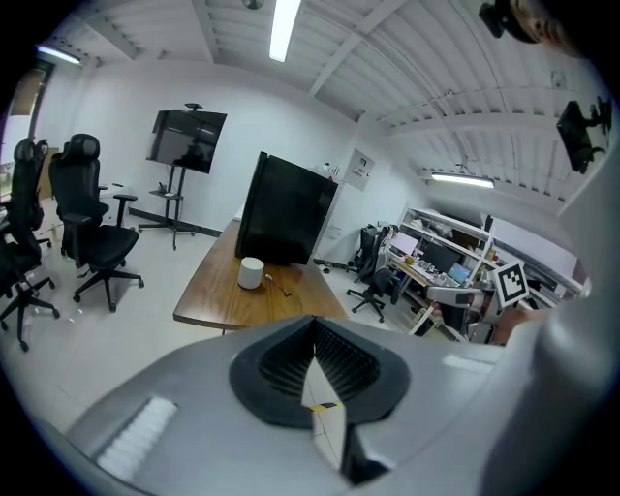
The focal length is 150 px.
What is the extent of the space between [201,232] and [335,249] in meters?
2.345

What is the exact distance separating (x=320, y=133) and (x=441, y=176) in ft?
7.463

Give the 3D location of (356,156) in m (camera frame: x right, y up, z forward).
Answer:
(0.733, 1.496, 2.148)

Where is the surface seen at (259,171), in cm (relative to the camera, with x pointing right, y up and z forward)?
(-21.4, 30.4, 53.9)

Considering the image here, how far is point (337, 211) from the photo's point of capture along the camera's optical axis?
95.18 inches

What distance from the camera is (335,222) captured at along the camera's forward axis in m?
2.486

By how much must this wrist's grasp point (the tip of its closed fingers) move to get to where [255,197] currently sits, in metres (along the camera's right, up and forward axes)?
(-0.244, 0.261, 0.463)

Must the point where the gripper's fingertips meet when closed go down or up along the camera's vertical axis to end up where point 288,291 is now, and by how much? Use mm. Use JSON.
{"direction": "down", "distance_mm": 130}

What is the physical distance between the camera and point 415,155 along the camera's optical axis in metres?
2.476

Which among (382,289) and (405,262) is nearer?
(382,289)

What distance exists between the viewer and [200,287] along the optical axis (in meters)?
0.400

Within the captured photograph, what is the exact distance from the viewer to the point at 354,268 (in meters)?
3.025

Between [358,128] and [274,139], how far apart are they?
1420mm

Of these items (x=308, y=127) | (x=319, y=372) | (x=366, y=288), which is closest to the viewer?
(x=319, y=372)

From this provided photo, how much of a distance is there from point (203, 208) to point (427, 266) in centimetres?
378.9

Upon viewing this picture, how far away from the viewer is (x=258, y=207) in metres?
0.595

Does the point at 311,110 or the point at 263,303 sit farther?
the point at 311,110

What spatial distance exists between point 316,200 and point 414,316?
274.4cm

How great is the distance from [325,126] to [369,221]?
1879 millimetres

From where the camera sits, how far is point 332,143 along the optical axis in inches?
81.30

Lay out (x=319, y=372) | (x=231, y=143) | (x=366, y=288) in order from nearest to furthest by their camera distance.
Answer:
(x=319, y=372) → (x=231, y=143) → (x=366, y=288)

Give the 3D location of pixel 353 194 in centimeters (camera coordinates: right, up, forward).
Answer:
(71.1, 90.2, 238.9)

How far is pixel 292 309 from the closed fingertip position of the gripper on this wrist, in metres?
0.428

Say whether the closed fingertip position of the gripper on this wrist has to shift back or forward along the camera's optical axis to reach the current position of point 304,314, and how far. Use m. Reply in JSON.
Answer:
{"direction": "forward", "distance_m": 0.383}

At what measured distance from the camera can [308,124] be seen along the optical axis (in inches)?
72.84

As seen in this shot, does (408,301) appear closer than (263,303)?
No

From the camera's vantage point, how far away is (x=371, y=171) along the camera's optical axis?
2.342 m
